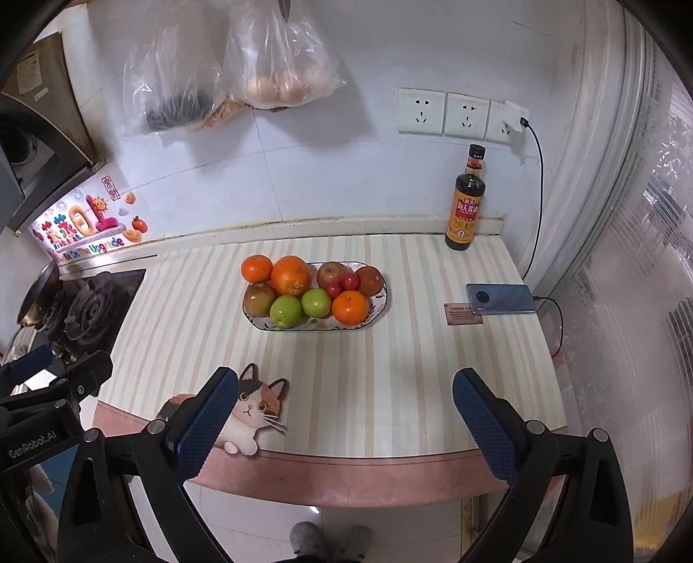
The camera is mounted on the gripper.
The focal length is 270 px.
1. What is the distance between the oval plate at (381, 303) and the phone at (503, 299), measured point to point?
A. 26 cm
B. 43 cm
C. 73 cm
A
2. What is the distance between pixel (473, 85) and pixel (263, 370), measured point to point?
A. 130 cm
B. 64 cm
B
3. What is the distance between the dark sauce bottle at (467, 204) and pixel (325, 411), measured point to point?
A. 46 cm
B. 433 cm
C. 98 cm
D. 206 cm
A
